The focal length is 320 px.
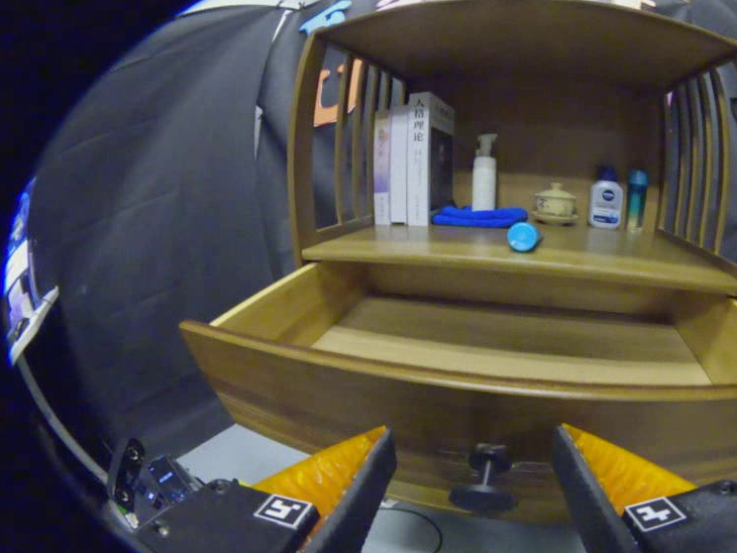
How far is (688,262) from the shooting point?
0.24 m

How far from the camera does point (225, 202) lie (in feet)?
3.42

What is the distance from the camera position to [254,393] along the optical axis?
0.21 meters

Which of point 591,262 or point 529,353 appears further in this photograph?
point 529,353

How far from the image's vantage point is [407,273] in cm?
49.1

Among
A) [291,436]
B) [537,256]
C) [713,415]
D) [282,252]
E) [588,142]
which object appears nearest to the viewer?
[713,415]

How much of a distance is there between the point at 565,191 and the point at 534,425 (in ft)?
1.87

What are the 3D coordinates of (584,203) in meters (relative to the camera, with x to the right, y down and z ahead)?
(0.400, -0.178, 0.499)

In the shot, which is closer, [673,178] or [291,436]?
[291,436]

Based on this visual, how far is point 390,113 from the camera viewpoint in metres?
0.48

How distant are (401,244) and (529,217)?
1.081 ft

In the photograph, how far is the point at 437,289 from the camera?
1.575 feet

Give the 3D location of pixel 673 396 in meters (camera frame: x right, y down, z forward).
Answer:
(0.123, 0.058, 0.077)

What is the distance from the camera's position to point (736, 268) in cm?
16.7

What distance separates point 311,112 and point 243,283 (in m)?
0.92

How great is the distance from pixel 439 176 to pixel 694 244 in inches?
17.65

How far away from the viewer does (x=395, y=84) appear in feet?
1.83
